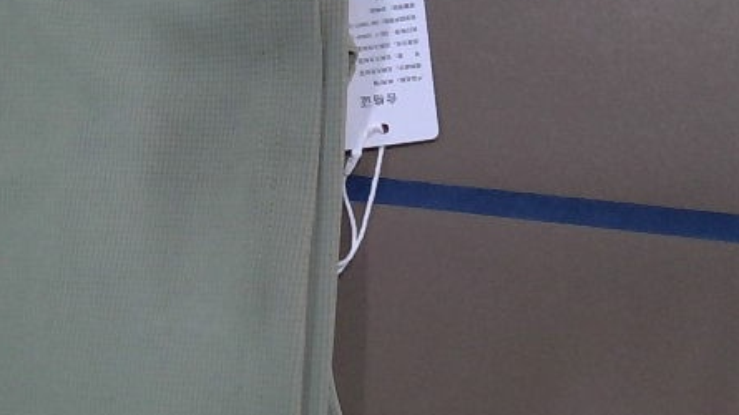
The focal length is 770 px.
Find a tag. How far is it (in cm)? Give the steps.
Location: (392, 83)
Endpoints: (349, 14), (424, 14)
Size in the image = 424 − 349 = 75 px
True size ≈ 2.8 cm
Depth = focal length × true size ÷ size in the image = 770 × 2.8 ÷ 75 = 28.7 cm
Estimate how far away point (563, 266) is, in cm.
27.6
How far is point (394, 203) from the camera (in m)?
0.283
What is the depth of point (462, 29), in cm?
28.5
